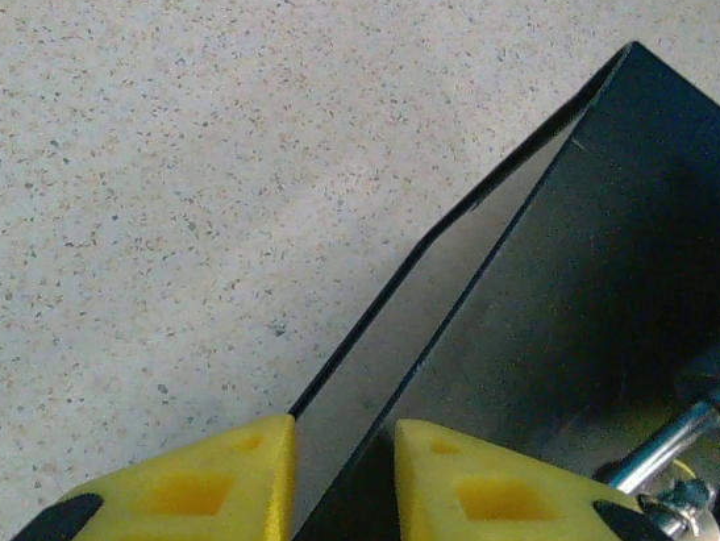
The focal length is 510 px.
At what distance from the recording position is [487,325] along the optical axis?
0.113m

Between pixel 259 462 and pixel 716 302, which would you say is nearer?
pixel 259 462

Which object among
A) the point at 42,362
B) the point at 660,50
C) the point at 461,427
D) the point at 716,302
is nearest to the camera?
the point at 461,427

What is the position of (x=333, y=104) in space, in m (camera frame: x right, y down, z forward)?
(-0.017, -0.104, 0.317)

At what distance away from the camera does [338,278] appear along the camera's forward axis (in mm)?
288

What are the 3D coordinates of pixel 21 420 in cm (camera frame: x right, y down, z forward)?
(-15.2, 6.8, 22.4)

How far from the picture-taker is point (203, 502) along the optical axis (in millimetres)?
71

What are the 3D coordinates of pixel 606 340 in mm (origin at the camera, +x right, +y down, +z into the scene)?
(56, 16, 120)

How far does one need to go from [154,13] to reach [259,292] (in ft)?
0.600

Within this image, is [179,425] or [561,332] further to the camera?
[179,425]

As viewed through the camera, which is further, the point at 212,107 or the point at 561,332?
the point at 212,107

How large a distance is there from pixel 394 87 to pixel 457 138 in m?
0.054

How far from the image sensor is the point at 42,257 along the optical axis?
24.4 centimetres

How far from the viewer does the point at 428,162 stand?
32.7 cm

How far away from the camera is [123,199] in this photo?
26.3 centimetres

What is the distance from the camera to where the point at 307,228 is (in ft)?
0.952

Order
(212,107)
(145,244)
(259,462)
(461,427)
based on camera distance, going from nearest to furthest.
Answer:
(259,462) < (461,427) < (145,244) < (212,107)

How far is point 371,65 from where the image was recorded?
33.5 centimetres

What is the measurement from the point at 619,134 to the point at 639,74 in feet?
0.068

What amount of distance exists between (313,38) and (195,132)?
10.5cm

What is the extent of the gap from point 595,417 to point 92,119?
0.276 metres

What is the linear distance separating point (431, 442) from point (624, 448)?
0.061 meters

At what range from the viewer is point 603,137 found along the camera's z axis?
0.130 metres
